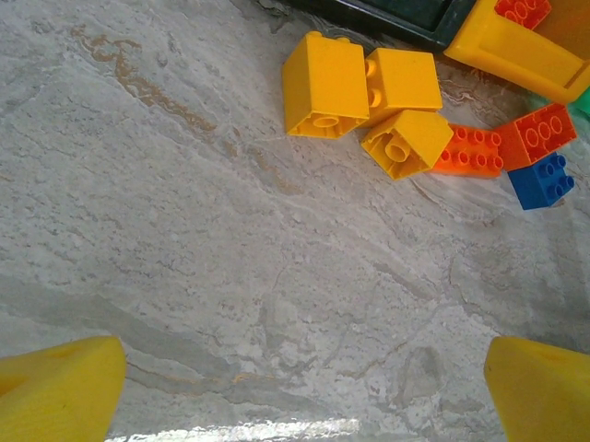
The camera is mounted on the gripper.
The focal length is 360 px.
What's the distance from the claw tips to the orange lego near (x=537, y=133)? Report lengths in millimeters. 246 mm
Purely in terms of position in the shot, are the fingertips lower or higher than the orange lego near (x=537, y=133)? lower
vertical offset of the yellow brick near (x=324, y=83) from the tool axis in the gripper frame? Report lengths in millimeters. up: 57 mm
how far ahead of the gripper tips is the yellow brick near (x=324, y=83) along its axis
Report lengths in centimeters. 11.0 cm
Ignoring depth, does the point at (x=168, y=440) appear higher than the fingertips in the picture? no
